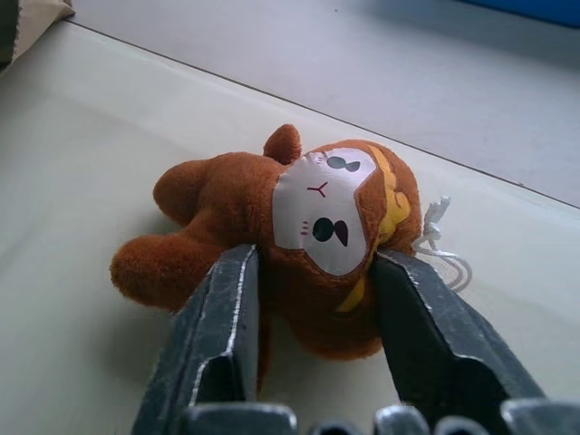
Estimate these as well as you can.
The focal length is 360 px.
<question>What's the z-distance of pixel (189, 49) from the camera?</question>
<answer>About 7 in.</answer>
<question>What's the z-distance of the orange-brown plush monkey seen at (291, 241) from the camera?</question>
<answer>About 4 in.</answer>
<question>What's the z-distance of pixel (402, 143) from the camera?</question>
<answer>About 6 in.</answer>
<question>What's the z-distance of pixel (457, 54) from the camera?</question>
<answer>About 7 in.</answer>
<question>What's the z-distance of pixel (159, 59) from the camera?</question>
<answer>About 7 in.</answer>
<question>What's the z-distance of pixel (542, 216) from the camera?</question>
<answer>About 5 in.</answer>
